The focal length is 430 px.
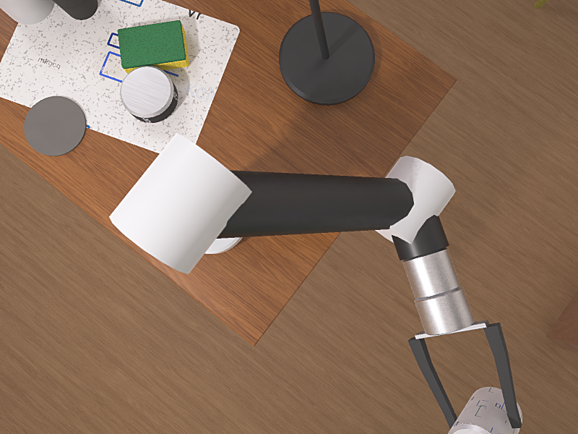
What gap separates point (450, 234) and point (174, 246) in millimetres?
1404

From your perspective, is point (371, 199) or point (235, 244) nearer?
point (371, 199)

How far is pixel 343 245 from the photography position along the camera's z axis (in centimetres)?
158.2

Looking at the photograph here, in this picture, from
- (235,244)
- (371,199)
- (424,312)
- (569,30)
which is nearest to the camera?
(371,199)

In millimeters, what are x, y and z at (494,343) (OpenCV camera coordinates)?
(249, 153, 525)

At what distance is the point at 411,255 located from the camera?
21.78 inches

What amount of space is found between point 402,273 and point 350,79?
1021 millimetres

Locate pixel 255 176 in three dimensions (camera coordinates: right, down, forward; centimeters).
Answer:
(-3.3, -4.0, 42.2)

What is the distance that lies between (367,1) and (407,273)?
1.45m

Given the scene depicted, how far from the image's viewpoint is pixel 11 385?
1532 millimetres

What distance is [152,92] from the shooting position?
0.68 meters

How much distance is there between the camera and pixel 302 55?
701 millimetres

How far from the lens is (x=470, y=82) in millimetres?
1648

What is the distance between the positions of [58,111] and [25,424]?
4.357ft

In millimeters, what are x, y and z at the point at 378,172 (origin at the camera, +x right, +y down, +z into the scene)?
(145, -72, 697)

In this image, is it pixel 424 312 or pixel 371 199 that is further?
pixel 424 312

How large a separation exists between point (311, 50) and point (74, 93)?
0.40 meters

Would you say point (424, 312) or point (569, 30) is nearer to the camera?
point (424, 312)

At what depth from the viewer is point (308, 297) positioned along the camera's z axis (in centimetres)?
156.2

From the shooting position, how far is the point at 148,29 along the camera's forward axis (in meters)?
0.69

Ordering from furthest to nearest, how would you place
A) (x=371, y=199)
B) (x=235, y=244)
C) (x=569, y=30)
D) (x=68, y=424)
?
(x=569, y=30) > (x=68, y=424) > (x=235, y=244) > (x=371, y=199)

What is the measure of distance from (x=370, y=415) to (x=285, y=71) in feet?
4.17

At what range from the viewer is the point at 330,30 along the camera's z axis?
706 mm
